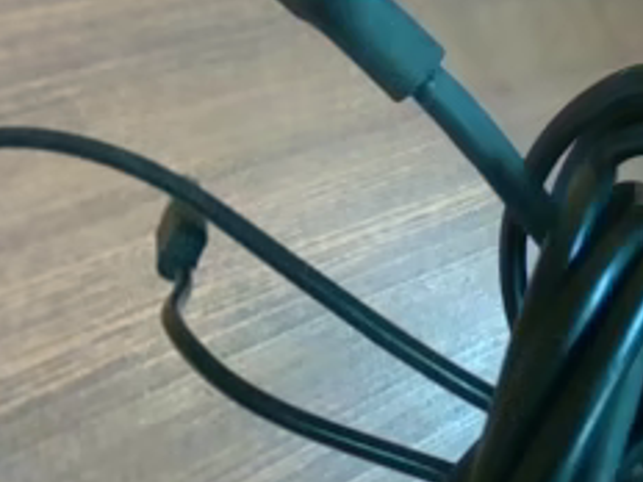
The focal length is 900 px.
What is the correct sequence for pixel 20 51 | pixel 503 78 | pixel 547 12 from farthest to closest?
pixel 547 12
pixel 503 78
pixel 20 51

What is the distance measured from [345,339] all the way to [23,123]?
5.78 inches

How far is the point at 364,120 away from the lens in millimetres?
417

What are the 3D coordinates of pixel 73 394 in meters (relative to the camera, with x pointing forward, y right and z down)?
(0.322, -0.085, 0.054)

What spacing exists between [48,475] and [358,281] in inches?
5.69

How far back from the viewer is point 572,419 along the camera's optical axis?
6.8 centimetres

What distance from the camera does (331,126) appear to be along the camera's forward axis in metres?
0.409

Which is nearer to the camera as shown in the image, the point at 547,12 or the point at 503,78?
the point at 503,78

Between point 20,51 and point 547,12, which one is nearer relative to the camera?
point 20,51

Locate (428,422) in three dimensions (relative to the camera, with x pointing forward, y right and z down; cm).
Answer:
(37.3, 4.6, 7.6)

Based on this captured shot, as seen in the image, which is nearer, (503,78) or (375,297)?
(375,297)

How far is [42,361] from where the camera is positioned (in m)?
0.322

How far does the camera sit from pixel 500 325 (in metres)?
0.406

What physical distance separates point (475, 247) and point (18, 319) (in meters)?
0.200

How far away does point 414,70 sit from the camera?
0.276 feet

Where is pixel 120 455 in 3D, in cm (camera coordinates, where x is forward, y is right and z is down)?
(32.0, -6.9, 7.5)

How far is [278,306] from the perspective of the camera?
36.5 cm

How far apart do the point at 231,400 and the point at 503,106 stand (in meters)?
0.212

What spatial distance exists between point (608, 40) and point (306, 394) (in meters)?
0.290

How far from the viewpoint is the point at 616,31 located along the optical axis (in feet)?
1.696

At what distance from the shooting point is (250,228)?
1.186ft

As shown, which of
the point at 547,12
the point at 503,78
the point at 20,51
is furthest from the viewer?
the point at 547,12

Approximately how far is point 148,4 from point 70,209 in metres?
0.101
